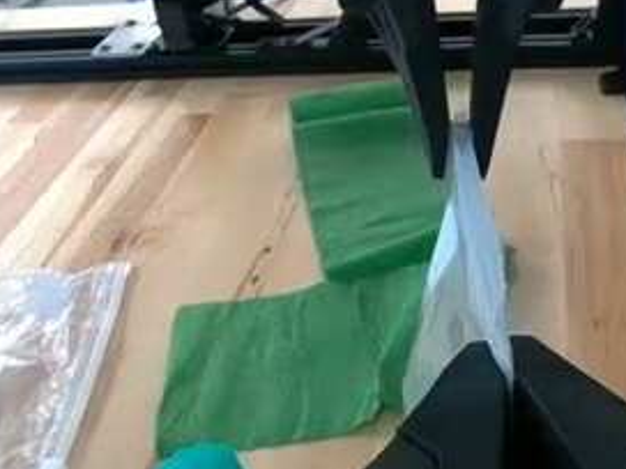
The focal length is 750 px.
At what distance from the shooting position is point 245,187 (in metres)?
0.512

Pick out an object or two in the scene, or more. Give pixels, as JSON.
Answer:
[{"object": "clear bag", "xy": [466, 274]}]

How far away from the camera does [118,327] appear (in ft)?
1.377

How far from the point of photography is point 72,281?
451 mm

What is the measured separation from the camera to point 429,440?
0.234 ft

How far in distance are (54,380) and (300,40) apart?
1.160 ft

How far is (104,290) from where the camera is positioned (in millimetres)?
443

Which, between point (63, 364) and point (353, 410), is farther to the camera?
point (63, 364)

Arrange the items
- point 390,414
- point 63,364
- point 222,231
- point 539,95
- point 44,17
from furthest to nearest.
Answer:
point 44,17 > point 539,95 > point 222,231 > point 63,364 > point 390,414

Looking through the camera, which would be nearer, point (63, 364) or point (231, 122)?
point (63, 364)

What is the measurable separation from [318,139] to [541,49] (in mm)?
201

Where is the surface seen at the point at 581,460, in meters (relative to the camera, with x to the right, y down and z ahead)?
(0.025, 0.021, 0.065)

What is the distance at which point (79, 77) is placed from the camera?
693mm

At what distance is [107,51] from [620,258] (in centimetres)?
48.6

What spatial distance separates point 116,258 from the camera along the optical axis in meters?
0.471

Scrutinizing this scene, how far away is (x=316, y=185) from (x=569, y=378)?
413 millimetres

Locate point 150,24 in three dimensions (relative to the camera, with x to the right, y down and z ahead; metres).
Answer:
(-0.146, -0.194, 0.717)

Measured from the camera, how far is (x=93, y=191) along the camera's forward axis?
53.8 cm
